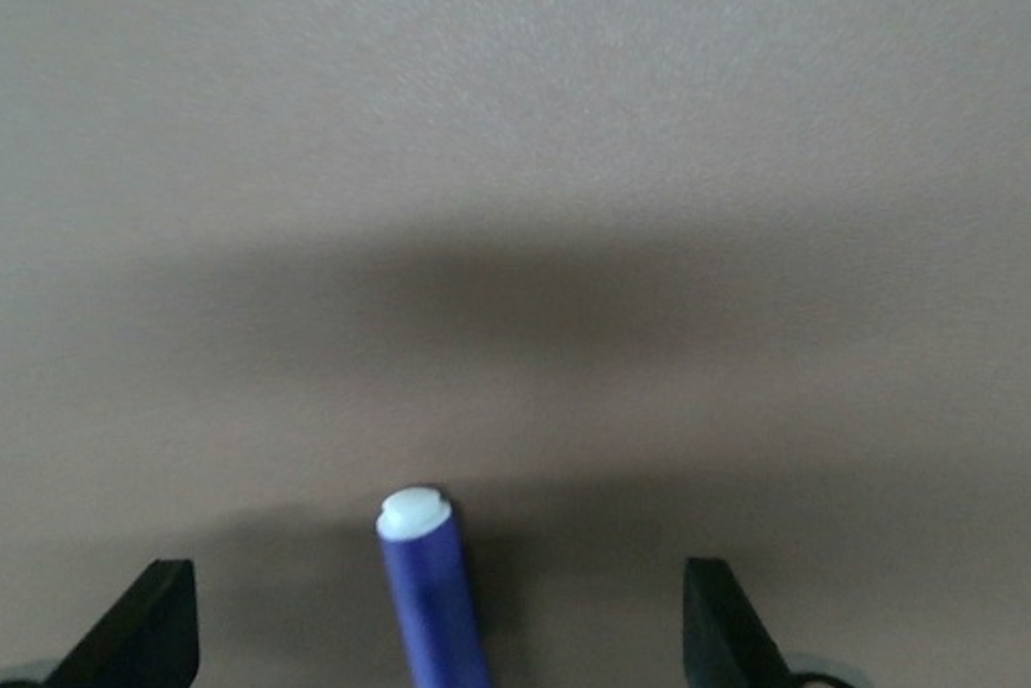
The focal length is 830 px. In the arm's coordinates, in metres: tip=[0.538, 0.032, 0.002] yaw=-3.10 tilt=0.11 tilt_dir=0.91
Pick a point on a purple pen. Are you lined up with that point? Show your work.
Purple pen: at (438, 624)
Spot straight below the gripper: (441, 577)
Error right in the picture ≈ -0.001 m
Error up in the picture ≈ -0.011 m
Picture right, in the arm's axes = (cos(yaw), sin(yaw)) = (cos(-3.10), sin(-3.10)) = (-0.999, -0.042)
Picture up, in the arm's axes = (-sin(yaw), cos(yaw)) = (0.042, -0.999)
Move = error right × picture right + error up × picture up = -0.001 × (-0.999, -0.042) + (-0.011) × (0.042, -0.999) = (0.001, 0.011) m
Goal = tip + move = (0.538, 0.032) + (0.001, 0.011) = (0.539, 0.043) m
Length of the move = √(0.001² + 0.011²) = 0.011 m
Lined up (within 0.02 m)? 0.011 < 0.02, so yes
